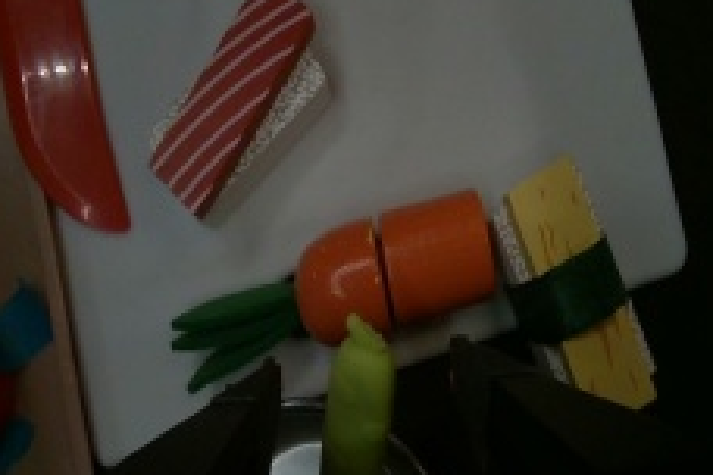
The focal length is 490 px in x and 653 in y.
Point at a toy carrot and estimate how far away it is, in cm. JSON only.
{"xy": [429, 254], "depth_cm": 18.9}
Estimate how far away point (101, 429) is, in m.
0.23
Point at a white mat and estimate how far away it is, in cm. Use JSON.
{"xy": [505, 32], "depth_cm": 22.6}
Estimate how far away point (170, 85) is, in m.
0.23
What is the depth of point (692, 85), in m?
0.22
